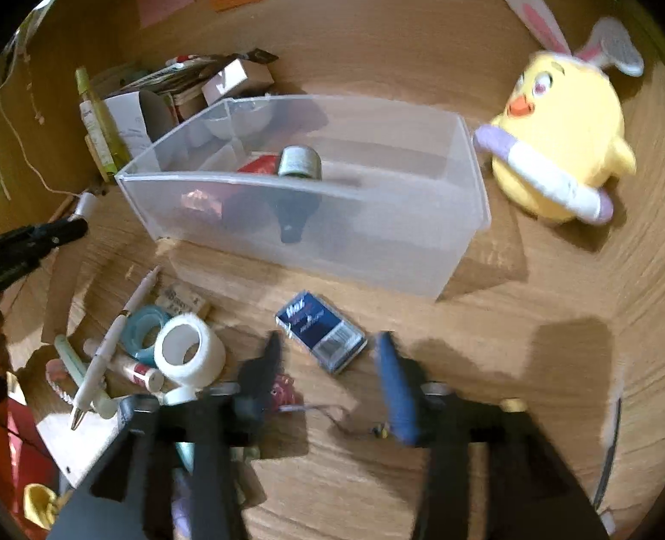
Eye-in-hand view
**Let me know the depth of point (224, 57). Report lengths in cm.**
23.9 cm.

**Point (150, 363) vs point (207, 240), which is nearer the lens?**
Point (150, 363).

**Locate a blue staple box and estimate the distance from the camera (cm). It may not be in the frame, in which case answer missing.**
(322, 330), 14.5 cm

